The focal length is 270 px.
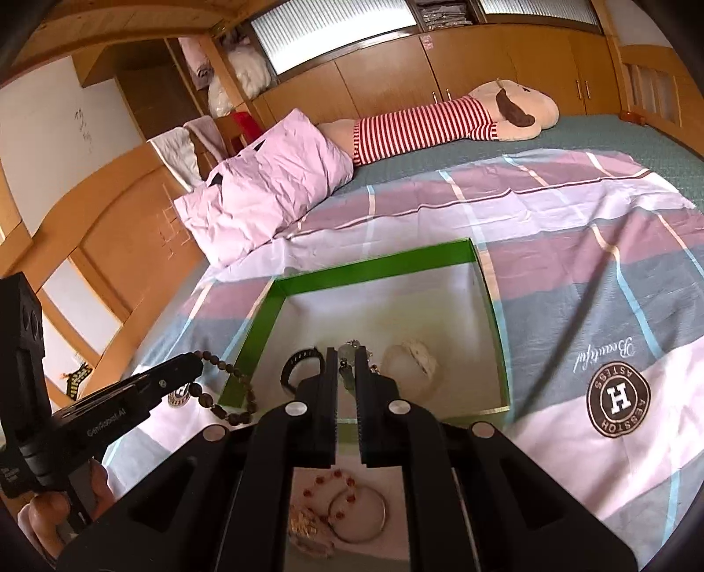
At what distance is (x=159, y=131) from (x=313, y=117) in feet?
3.431

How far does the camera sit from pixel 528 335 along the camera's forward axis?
0.243 metres

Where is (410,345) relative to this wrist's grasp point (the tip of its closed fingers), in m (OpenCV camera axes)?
(0.061, 0.021, 0.127)

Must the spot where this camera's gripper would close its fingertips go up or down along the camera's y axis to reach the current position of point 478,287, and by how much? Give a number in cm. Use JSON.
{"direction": "up", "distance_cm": 3.6}

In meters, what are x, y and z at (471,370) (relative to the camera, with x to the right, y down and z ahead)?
(0.126, 0.085, 0.246)

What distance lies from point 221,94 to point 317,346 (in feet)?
4.348

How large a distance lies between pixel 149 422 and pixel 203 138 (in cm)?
89.2

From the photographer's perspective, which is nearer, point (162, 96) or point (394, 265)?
point (394, 265)

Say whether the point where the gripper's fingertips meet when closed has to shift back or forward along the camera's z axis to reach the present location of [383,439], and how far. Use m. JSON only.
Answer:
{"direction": "back", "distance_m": 0.061}

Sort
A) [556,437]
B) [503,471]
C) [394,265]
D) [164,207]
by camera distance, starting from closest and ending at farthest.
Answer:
[503,471] → [556,437] → [394,265] → [164,207]

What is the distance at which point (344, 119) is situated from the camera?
1.055m

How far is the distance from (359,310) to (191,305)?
0.458m

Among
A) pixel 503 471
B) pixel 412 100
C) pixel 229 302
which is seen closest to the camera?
pixel 503 471

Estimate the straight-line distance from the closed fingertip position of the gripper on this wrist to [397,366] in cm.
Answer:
17.3

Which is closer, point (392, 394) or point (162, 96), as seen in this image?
point (392, 394)

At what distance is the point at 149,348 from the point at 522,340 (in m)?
0.730

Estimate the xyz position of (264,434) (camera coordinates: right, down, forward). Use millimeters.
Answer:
(-23, 41, 64)

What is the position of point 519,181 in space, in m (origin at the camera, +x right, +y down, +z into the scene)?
(0.377, -0.232, 0.475)

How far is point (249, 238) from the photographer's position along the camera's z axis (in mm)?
686

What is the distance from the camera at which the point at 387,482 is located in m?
0.195

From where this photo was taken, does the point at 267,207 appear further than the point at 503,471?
Yes

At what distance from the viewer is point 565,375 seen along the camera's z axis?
0.185 m

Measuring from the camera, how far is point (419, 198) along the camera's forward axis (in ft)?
1.868

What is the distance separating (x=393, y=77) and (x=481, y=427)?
1251 millimetres

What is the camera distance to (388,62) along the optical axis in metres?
0.843

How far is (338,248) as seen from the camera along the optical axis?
53.7 centimetres

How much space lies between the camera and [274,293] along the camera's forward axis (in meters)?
0.378
